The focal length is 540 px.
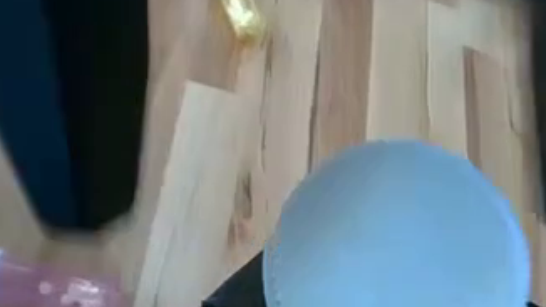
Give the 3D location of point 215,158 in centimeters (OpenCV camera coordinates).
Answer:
(-3.6, 0.3, 34.8)

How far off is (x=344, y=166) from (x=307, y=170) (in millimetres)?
303

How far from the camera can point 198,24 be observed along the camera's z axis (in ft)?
1.27

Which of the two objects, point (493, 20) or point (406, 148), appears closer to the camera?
point (406, 148)

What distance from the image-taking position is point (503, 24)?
1.612 feet

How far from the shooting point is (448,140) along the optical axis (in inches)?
16.22

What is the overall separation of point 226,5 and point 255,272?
0.33 metres

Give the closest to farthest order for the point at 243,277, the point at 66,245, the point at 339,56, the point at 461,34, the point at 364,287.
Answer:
the point at 364,287 → the point at 243,277 → the point at 66,245 → the point at 339,56 → the point at 461,34

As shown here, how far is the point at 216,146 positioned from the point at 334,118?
0.296 feet

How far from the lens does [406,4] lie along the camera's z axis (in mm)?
462

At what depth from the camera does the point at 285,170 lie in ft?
1.18

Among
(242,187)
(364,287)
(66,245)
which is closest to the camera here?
(364,287)

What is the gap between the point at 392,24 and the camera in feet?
1.46

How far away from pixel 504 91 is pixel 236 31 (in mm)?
236

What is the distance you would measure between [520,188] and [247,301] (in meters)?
0.39

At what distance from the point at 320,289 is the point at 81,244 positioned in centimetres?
27.2

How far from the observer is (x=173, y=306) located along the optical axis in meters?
0.30

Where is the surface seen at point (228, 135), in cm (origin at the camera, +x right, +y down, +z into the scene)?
(-2.8, -1.2, 35.8)

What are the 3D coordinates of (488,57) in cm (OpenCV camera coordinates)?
(18.9, -8.4, 46.5)

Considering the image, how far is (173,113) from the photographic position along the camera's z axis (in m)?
0.35

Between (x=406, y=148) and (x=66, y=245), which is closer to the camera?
(x=406, y=148)

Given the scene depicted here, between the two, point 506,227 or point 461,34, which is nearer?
point 506,227

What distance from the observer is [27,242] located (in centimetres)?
29.5
